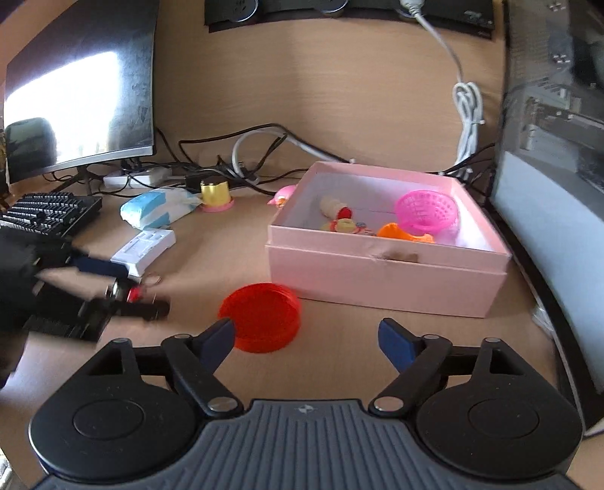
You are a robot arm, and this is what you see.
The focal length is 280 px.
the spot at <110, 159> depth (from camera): 414 millimetres.
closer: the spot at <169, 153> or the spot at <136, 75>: The spot at <136, 75>.
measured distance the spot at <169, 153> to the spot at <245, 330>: 500 millimetres.
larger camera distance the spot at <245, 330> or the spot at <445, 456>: The spot at <245, 330>.
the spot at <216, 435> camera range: 45 millimetres.
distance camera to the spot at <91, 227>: 371 millimetres.
